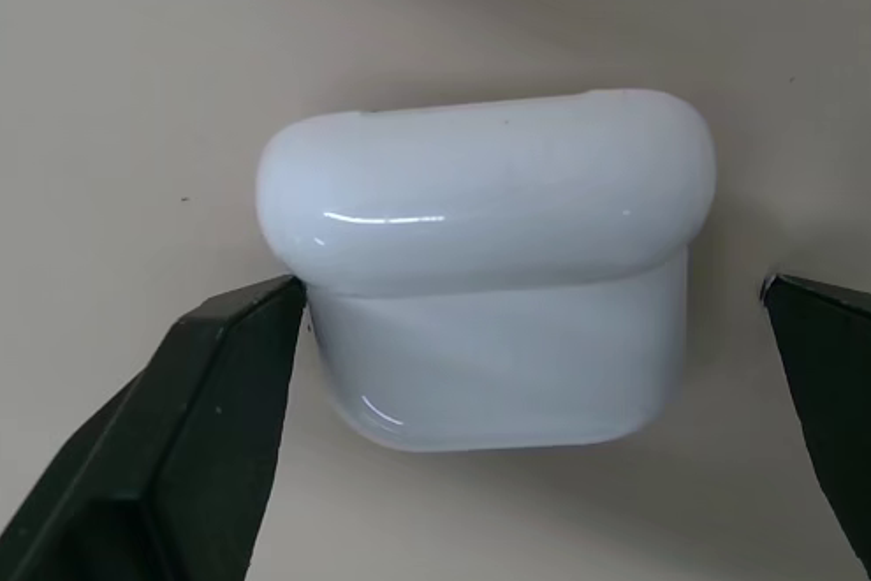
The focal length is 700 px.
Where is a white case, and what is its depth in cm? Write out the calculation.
Location: (486, 289)
Edges: (309, 291), (686, 259)
Apparent size = √((686 − 309)² + (291 − 259)²) = 378 px
Real size ≈ 4.7 cm
Depth = focal length × real size / apparent size = 700 × 4.7 / 378 = 8.7 cm
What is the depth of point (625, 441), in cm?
10.2
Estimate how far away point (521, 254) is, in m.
0.077
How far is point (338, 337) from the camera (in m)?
0.089
